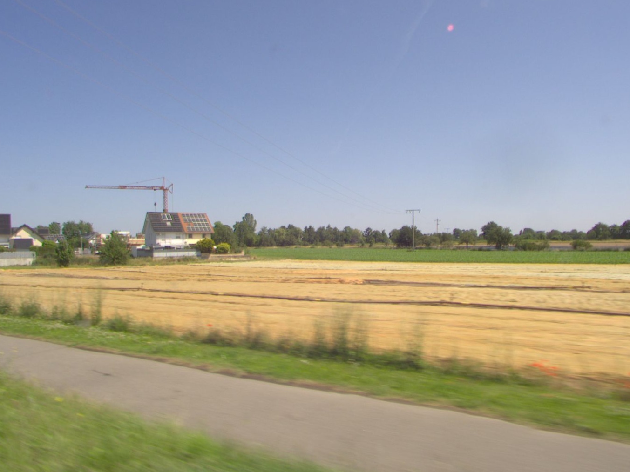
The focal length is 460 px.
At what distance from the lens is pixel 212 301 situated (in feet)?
67.1

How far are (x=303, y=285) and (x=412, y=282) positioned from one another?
7.29 m

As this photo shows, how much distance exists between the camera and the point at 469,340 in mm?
10519

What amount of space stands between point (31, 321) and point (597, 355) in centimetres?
1387

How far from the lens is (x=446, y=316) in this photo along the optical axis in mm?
14677

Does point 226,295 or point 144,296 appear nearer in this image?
point 144,296

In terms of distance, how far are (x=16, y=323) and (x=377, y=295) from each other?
47.2 ft

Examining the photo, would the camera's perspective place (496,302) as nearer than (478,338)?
No

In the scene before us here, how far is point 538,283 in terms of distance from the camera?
27.9 m

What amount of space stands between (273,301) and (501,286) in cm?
1494

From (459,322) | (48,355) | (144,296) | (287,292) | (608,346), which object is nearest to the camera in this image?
(48,355)

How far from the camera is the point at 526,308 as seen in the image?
1560cm

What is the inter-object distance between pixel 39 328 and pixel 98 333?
2007 mm

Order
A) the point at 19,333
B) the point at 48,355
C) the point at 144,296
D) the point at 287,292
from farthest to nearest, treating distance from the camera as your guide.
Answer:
the point at 287,292 > the point at 144,296 > the point at 19,333 > the point at 48,355

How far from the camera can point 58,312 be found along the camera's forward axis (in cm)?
1310

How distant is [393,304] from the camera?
718 inches

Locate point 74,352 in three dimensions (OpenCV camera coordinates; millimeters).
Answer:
(-4744, 2217, 8925)

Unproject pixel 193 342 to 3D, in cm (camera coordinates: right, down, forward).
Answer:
(-263, 222, 982)

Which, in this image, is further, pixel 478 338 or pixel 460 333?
pixel 460 333

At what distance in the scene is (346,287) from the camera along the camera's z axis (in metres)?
26.7

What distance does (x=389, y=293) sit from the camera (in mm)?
22304

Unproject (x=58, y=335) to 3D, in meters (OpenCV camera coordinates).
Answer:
(-5.97, 2.23, 10.57)

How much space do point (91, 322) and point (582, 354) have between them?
1178cm
